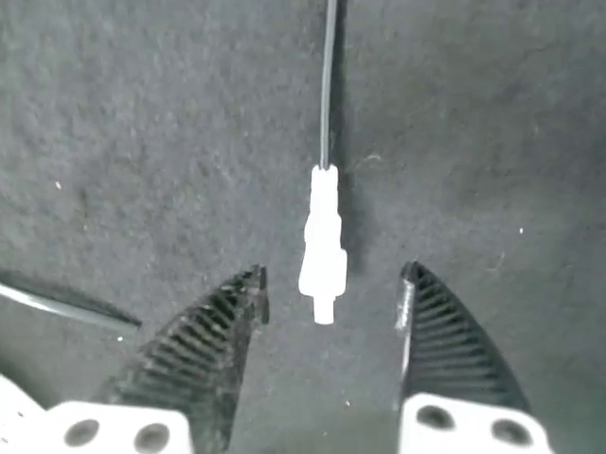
Please tell me the depth of the plug at <322, 255> as seen from the camera. (Unit: metres) Return JSON.
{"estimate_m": 0.136}

Next, the distance between the plug at <322, 255> and the spot at <333, 411>. (Unit: metres) Return JSON.
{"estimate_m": 0.100}

How far from the spot at <584, 295> is the spot at <107, 187> (metres)? Return JSON.
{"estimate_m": 0.171}

